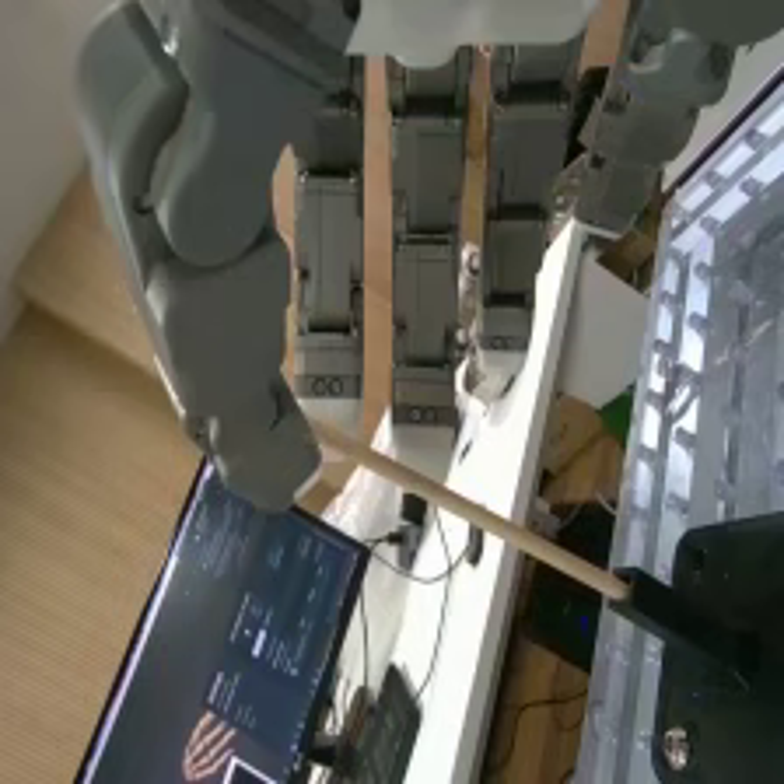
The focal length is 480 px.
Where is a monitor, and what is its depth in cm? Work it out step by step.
Pixel: (225, 670)
Edge pixels: (142, 623), (324, 696)
Span in pixels = √((324 - 142)² + (696 - 623)²) = 196 px
Real span ≈ 31.9 cm
Distance from the camera = focal length · real span / span in pixels = 480 · 31.9 / 196 = 78.1 cm
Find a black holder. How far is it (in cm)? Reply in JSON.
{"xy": [719, 624], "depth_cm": 15.2}
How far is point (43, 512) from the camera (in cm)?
233.5
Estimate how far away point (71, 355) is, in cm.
251.1
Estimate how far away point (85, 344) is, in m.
2.539
